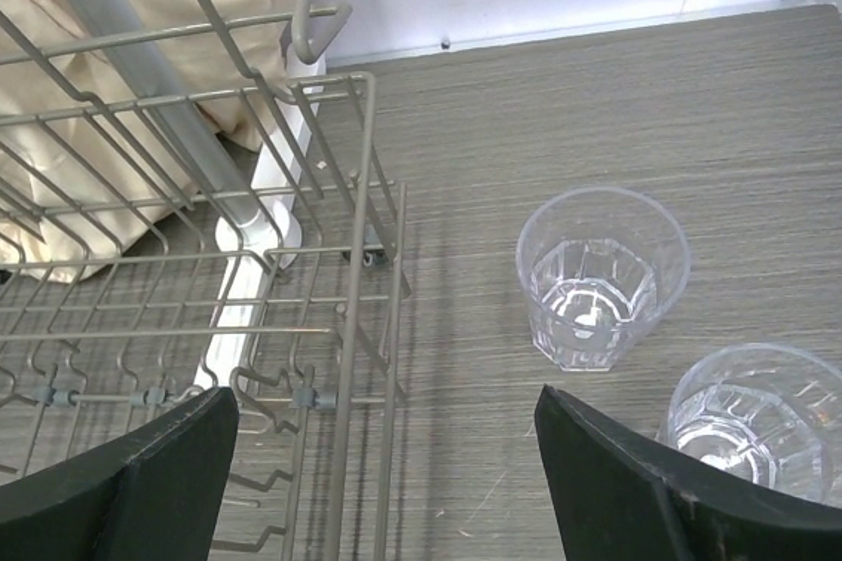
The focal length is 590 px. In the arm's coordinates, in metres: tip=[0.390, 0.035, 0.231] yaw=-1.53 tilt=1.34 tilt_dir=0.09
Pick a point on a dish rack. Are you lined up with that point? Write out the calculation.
Dish rack: at (42, 368)
Where the gripper would land, going straight down: (458, 525)
Offset right in the image ≈ -0.306 m
Offset up in the image ≈ 0.120 m
Image right, in the arm's axes = (cos(yaw), sin(yaw)) = (cos(-1.53), sin(-1.53)) = (0.041, -0.999)
Image up, in the arm's axes = (-sin(yaw), cos(yaw)) = (0.999, 0.041)
Move = offset right × image right + offset up × image up = -0.306 × (0.041, -0.999) + 0.120 × (0.999, 0.041) = (0.107, 0.311) m
Target = tip + move = (0.390, 0.035) + (0.107, 0.311) = (0.497, 0.346) m
Distance to move = √(0.107² + 0.311²) = 0.329 m
Lined up (within 0.02 m)? 0.329 ≥ 0.02, so no
